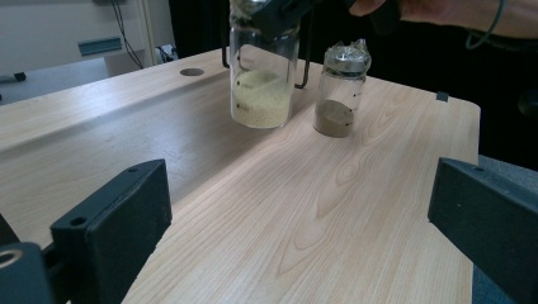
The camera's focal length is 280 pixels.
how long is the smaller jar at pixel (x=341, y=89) Approx. 16.1 centimetres
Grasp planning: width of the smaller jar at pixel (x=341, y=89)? Approx. 7.1 centimetres
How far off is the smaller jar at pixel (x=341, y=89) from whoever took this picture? Approx. 46.6 centimetres
